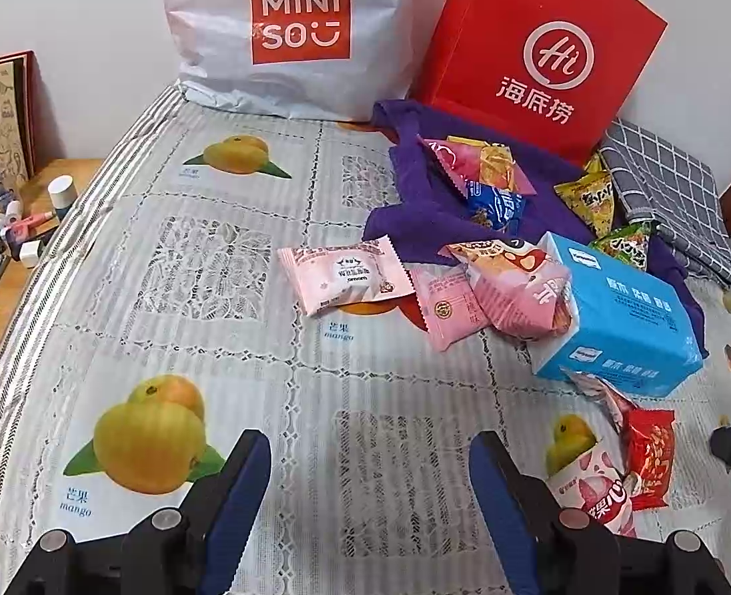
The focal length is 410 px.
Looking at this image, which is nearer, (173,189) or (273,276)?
(273,276)

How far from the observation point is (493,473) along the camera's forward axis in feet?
0.294

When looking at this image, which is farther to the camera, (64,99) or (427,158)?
(64,99)

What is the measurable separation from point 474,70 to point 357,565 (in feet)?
1.446

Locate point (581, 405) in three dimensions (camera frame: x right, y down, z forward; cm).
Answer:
(15.1, 7.2, 24.9)

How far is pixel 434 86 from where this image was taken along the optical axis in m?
0.400

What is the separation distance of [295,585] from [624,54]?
1.790ft

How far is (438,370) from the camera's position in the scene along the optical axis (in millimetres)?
236

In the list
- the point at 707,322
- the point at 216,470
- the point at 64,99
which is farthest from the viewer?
the point at 64,99

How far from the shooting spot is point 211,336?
20.8 centimetres

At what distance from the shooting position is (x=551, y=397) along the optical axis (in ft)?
0.806

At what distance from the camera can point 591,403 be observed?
0.252 m

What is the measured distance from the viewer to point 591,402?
0.253 meters

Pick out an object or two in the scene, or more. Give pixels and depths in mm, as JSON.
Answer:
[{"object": "purple cloth", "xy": [416, 203], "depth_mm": 274}, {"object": "red paper bag", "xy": [537, 44], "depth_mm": 343}]

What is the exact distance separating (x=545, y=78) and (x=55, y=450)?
0.516 m

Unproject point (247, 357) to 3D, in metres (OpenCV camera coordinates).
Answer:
(-0.062, 0.031, 0.206)

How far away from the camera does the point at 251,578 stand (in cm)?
13.7

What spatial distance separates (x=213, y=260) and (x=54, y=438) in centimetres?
14.1
